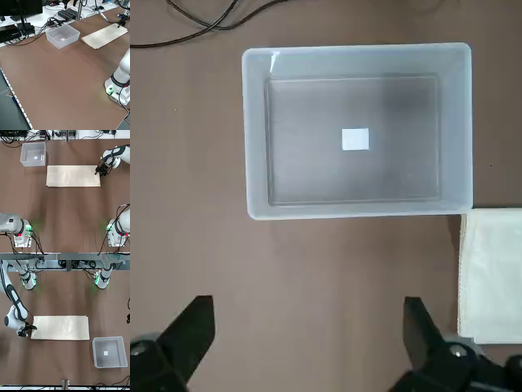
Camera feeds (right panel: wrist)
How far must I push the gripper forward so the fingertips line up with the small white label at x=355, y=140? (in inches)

16.5

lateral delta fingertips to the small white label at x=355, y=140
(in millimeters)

48 to the right

